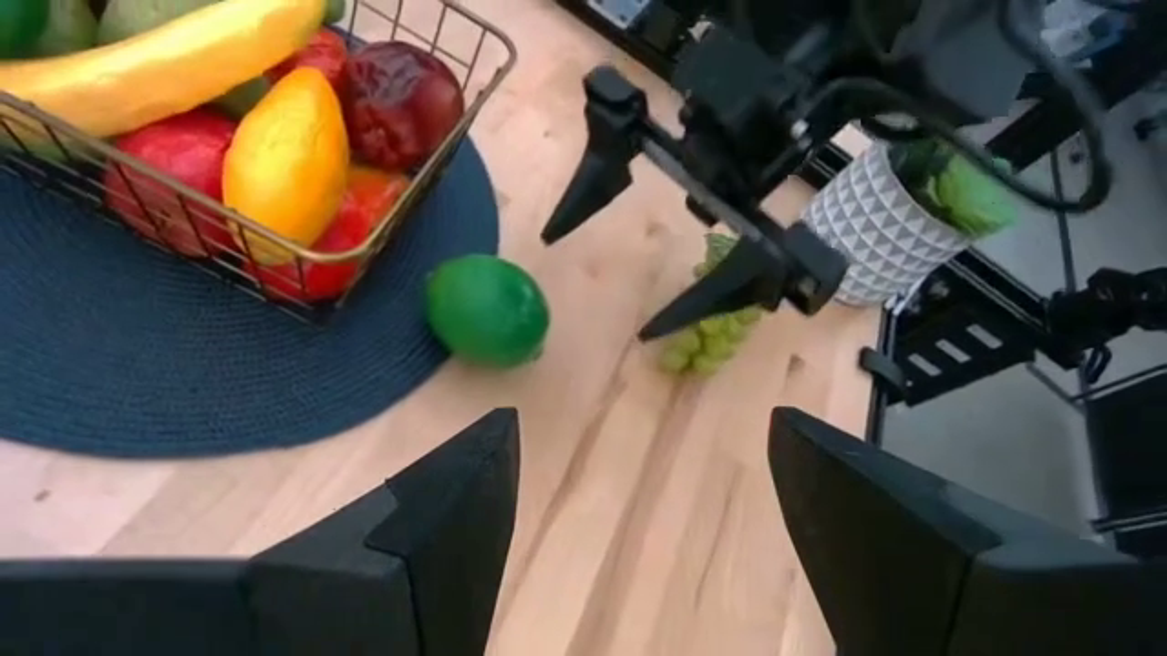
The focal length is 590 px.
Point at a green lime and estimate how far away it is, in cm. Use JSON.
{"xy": [487, 316], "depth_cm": 35.5}
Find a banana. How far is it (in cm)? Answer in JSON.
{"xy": [112, 88], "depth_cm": 27.6}
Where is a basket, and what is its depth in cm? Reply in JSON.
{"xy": [66, 164], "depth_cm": 29.2}
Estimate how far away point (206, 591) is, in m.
0.035
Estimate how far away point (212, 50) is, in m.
0.292
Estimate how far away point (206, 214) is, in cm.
27.4
